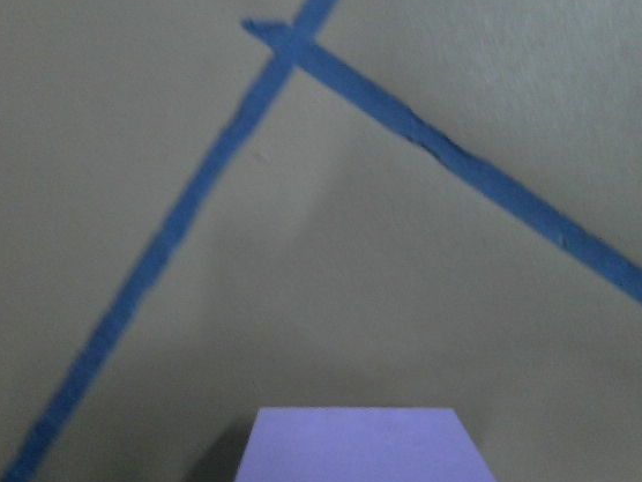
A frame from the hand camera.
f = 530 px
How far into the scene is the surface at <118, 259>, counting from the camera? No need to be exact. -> I'd say 193 mm.
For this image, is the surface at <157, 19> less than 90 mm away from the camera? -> nope
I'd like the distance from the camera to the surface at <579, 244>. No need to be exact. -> The camera is 186 mm from the surface at <579, 244>.
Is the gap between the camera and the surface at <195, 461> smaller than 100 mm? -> nope
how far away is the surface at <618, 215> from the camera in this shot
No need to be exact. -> Roughly 185 mm from the viewpoint.
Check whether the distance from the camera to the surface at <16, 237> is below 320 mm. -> yep
